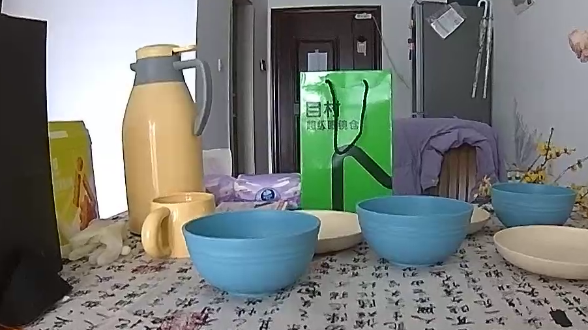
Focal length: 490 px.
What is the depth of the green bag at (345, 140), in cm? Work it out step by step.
Real size: about 17.1 cm
Edge pixels: (300, 140), (392, 140)
Size in pixels = 392 - 300 = 92 px
Depth = focal length * real size / size in pixels = 490 * 17.1 / 92 = 91.1 cm
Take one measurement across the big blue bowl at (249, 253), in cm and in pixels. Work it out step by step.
Real size: about 12.6 cm
Edge pixels: (189, 253), (313, 253)
Size in pixels = 313 - 189 = 124 px
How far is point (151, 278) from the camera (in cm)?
54.7
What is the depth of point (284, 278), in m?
0.48
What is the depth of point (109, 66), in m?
2.91
